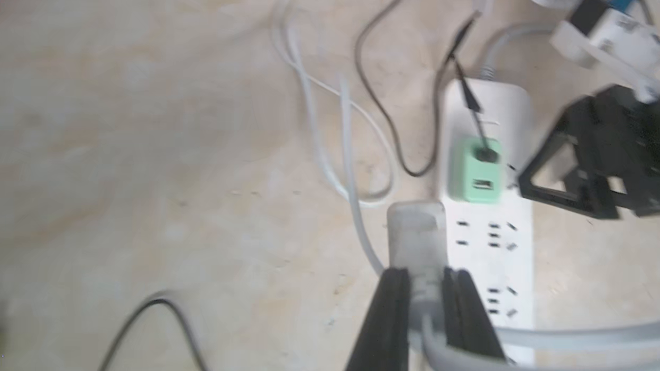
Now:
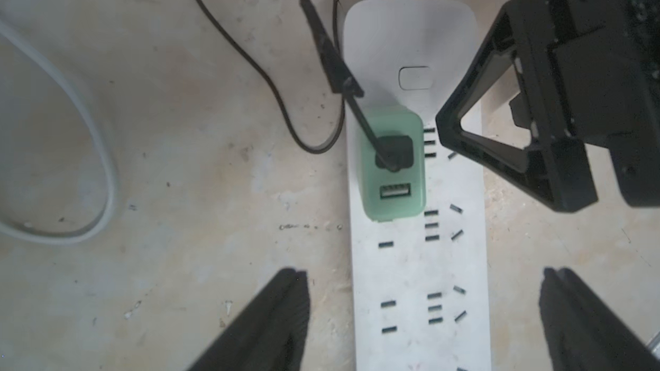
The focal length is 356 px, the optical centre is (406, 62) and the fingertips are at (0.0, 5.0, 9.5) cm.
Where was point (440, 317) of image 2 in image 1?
[497, 309]
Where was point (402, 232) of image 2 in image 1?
[473, 233]
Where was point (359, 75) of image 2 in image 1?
[454, 123]
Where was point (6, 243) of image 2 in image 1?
[219, 201]
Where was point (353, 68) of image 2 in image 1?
[451, 116]
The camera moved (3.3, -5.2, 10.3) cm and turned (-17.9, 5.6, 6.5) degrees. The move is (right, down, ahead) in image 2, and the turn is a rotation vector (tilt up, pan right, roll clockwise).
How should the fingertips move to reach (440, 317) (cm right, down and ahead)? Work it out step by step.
Same point in image 1: (497, 309)
Lens distortion: small
Without the rotation = (497, 309) rotated by (17.9, -5.6, -6.5) degrees = (468, 159)
Parallax in y = 159 − 317 = -158 px
Pixels from centre = 159 − 62 = 97 px
Depth = (focal length × move down − pixels from centre × move ahead) ÷ parallax = (356 × (-5.2) − 97 × 10.3) ÷ (-158) = (-1851.2 − 999.1) ÷ (-158) = -2850.3 ÷ (-158) = 18.0 cm
Right of the camera ≈ 1.7 cm
Down from the camera ≈ 12.1 cm
From the fingertips = (right, down, depth) − fingertips = (1.7, 12.1, 18.0) − (0.0, 5.0, 9.5) = (1.7, 7.1, 8.5) cm
Is that point where the fingertips would close? no
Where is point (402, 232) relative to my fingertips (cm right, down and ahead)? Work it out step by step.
Same point in image 1: (473, 233)
Lens distortion: small
Without the rotation = (473, 233) rotated by (17.9, -5.6, -6.5) degrees = (444, 104)
Parallax in y = 104 − 232 = -128 px
Pixels from centre = 104 − 62 = 42 px
Depth = (focal length × move down − pixels from centre × move ahead) ÷ parallax = (356 × (-5.2) − 42 × 10.3) ÷ (-128) = (-1851.2 − 432.6) ÷ (-128) = -2283.8 ÷ (-128) = 17.8 cm
Right of the camera ≈ -0.2 cm
Down from the camera ≈ 8.0 cm
From the fingertips = (right, down, depth) − fingertips = (-0.2, 8.0, 17.8) − (0.0, 5.0, 9.5) = (-0.2, 3.0, 8.3) cm
Is that point where the fingertips would close? no
